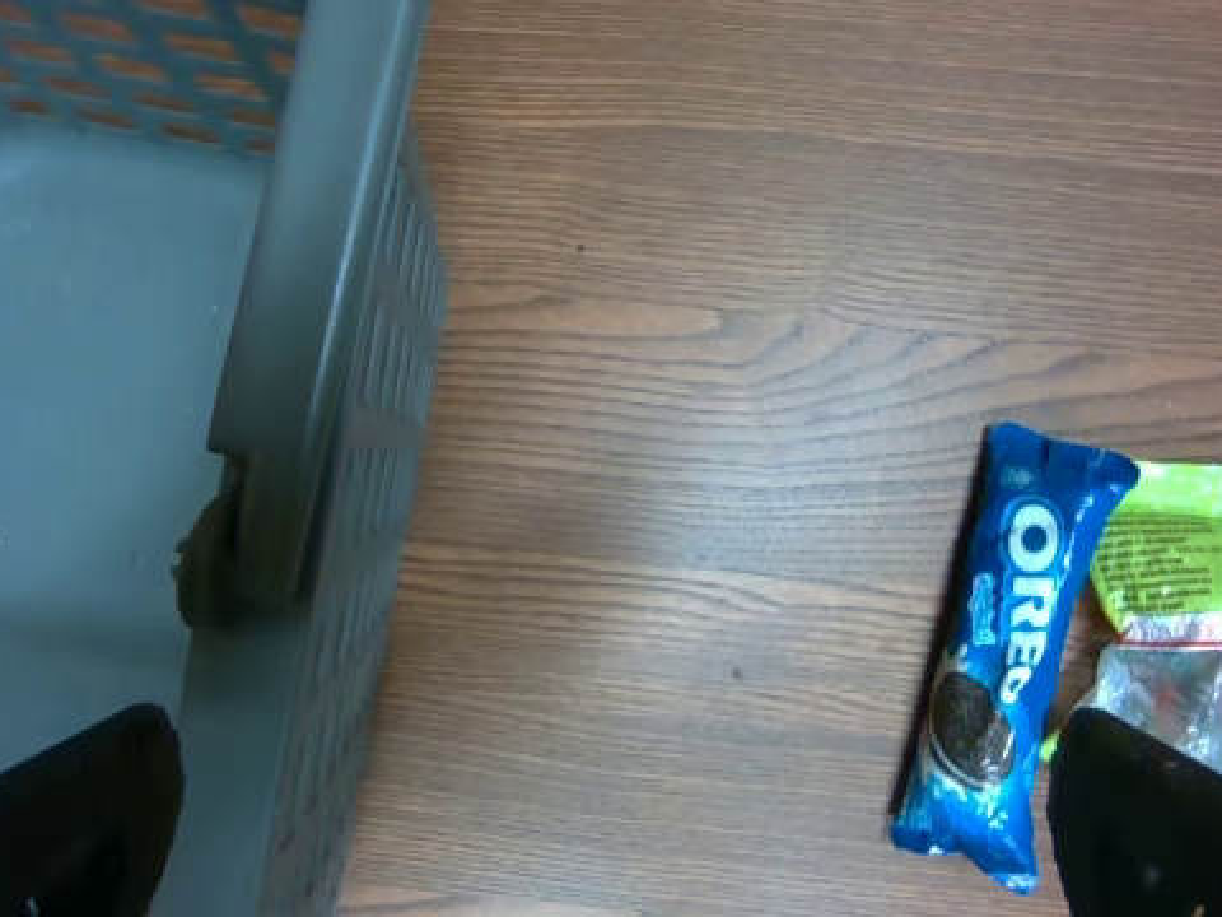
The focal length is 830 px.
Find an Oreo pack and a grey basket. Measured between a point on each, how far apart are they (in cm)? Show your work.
Oreo pack: at (1055, 482), depth ≈ 36.4 cm
Grey basket: at (118, 263), depth ≈ 38.2 cm
Gap across the image ≈ 43.8 cm
Depth gap = 38.2 − 36.4 = 1.8 cm
Total distance = √(gap across the image² + depth gap²) = √(43.8² + 1.8²) = 43.8 cm
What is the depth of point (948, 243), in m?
0.40
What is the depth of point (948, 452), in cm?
39.5
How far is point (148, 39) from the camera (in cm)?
27.9
